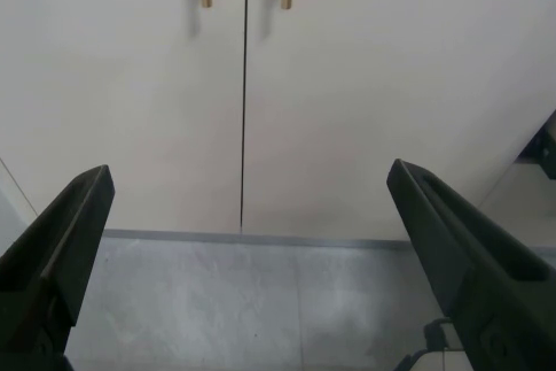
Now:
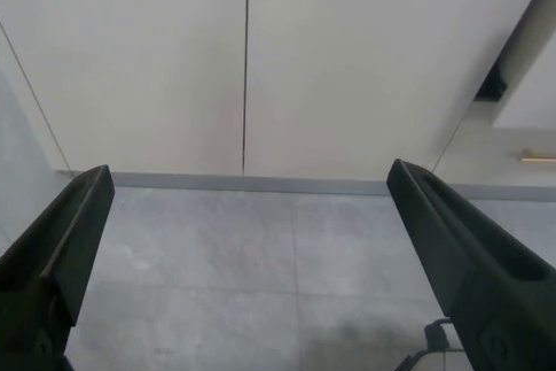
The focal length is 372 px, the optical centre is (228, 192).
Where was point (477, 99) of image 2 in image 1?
[518, 161]
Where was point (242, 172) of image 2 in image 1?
[240, 230]
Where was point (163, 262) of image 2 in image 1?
[150, 333]
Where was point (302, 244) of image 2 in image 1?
[308, 309]
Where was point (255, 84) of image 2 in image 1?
[255, 144]
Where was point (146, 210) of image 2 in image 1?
[132, 267]
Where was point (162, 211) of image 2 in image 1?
[150, 269]
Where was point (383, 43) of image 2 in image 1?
[412, 102]
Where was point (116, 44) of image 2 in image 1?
[88, 100]
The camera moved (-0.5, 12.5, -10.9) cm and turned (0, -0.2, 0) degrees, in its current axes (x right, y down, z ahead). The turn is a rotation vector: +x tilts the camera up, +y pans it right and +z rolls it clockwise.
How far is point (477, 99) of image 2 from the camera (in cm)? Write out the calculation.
Match in image 1: (518, 161)
Lens distortion: small
Without the rotation = (518, 161) rotated by (0, 0.2, 0) degrees = (520, 161)
Shift in y = 161 - 99 = 62 px
Pixels from centre = 161 - 192 = -31 px
Depth = (focal length · move down - pixels from centre · move ahead) / shift = (372 · 12.5 - (-31) · (-10.9)) / 62 = (4650 - 337.9) / 62 = 4312.1 / 62 = 69.6 cm
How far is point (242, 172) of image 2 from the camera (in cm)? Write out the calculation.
Match in image 1: (240, 230)
Lens distortion: small
Without the rotation = (240, 230) rotated by (0, 0.2, 0) degrees = (241, 230)
Shift in y = 230 - 172 = 58 px
Pixels from centre = 230 - 192 = 38 px
Depth = (focal length · move down - pixels from centre · move ahead) / shift = (372 · 12.5 - 38 · (-10.9)) / 58 = (4650 - (-414.2)) / 58 = 5064.2 / 58 = 87.3 cm
